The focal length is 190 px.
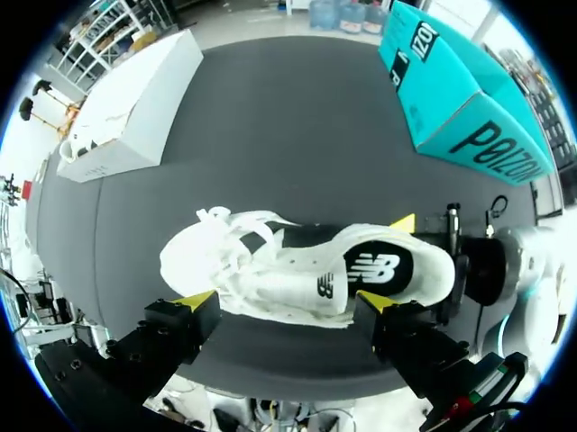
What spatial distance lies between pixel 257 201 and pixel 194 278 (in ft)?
0.391

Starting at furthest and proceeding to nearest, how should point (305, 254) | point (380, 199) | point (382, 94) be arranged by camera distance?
point (382, 94) → point (380, 199) → point (305, 254)

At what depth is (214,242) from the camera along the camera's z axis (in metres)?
0.166

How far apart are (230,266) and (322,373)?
0.206 m

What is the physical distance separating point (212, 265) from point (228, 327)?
118 millimetres

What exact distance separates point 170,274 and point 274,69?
35.7cm

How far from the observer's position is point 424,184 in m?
0.225

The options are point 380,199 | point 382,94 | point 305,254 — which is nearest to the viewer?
point 305,254

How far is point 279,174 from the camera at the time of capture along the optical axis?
0.776ft

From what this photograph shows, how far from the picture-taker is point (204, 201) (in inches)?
9.37

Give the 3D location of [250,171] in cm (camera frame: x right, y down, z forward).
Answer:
(-5.1, -6.5, 23.9)

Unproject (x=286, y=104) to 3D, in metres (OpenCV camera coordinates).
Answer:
(-0.004, -0.175, 0.249)

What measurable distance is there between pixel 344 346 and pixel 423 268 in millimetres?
147

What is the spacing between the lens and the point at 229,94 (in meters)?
0.259

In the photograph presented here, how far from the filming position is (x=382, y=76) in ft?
0.826

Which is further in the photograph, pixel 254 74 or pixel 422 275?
pixel 254 74

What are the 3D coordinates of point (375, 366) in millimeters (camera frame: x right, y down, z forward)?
(127, 215, 197)

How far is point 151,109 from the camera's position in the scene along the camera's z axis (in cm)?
19.6

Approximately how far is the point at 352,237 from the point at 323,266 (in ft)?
0.107

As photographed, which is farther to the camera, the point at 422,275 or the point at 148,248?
the point at 148,248

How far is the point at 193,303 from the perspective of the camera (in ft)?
0.268

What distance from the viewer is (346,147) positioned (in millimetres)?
237
